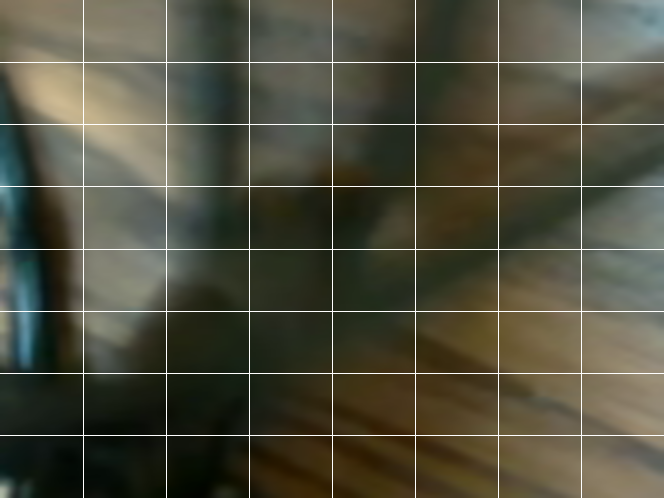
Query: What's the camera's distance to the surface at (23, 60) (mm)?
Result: 93
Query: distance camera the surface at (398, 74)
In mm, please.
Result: 88
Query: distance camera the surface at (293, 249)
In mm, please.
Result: 93
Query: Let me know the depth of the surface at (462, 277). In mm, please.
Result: 91
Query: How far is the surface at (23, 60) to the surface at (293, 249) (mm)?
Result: 35
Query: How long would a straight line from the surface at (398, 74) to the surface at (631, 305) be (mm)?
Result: 30
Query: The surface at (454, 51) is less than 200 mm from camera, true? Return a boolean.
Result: true
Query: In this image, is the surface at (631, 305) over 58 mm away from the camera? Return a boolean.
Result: true
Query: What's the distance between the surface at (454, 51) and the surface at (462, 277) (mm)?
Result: 21
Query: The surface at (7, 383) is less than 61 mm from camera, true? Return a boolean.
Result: false
